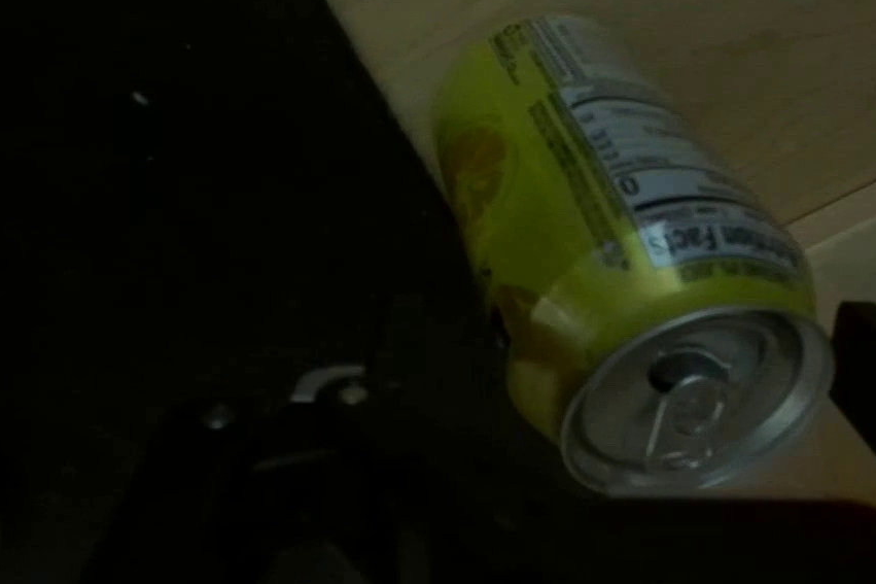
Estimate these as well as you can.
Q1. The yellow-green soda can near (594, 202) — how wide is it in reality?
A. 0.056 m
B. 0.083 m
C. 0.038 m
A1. A

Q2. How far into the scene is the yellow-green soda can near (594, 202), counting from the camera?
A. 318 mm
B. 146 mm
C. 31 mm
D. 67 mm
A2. B

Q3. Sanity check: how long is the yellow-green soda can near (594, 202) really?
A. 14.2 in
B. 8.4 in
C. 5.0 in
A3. C

